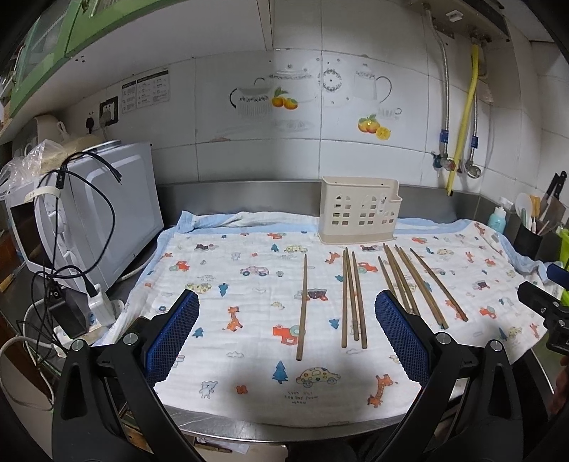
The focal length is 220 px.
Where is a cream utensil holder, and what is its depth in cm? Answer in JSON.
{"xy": [359, 210], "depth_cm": 45.5}
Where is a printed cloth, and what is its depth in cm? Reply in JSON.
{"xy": [248, 284], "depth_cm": 36.6}
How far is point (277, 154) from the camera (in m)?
0.543
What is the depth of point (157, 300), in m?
0.311
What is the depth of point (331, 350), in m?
0.250
